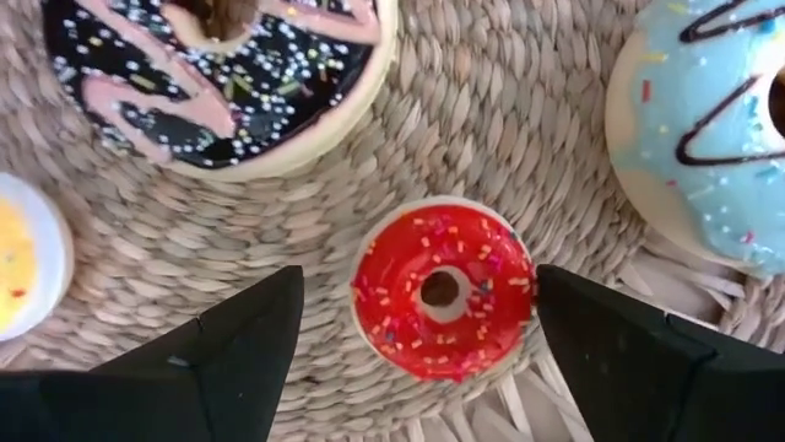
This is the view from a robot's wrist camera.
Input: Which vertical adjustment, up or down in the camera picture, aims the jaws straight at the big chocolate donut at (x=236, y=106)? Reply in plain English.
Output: Shift up, then it points at the big chocolate donut at (x=236, y=106).
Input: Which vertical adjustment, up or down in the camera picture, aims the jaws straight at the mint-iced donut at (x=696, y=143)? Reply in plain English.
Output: Shift up, then it points at the mint-iced donut at (x=696, y=143).
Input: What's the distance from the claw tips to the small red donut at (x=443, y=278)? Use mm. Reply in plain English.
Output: The gap is 5 millimeters.
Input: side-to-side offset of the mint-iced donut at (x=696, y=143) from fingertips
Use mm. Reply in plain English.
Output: About 58 millimeters right.
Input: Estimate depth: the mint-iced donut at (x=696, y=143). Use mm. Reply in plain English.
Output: Roughly 89 millimeters from the viewpoint.
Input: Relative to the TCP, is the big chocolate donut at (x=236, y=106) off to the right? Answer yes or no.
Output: No
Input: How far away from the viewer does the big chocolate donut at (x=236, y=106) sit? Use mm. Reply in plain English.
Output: The camera is 85 millimeters from the big chocolate donut at (x=236, y=106).
